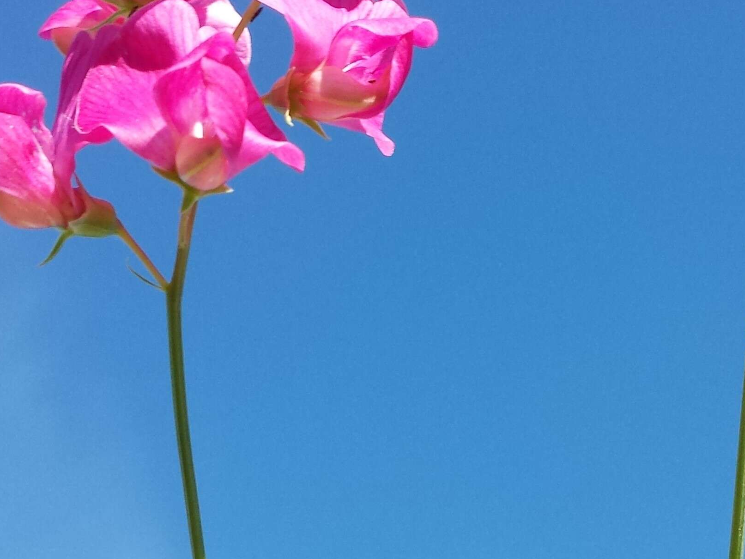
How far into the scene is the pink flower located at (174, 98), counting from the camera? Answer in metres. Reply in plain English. The pink flower located at (174, 98) is at a depth of 0.119 metres.
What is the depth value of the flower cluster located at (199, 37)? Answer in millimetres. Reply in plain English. The depth of the flower cluster located at (199, 37) is 122 millimetres.
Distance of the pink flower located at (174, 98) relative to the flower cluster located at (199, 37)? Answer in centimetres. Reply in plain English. Measured in 3D, the distance from the flower cluster located at (199, 37) to the pink flower located at (174, 98) is 0.6 centimetres.
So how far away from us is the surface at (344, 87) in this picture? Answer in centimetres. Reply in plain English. The camera sees the surface at (344, 87) at a depth of 12.6 centimetres.
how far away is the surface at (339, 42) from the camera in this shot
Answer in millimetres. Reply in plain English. Looking through the camera, the surface at (339, 42) is about 125 millimetres away.
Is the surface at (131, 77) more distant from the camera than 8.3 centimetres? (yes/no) yes
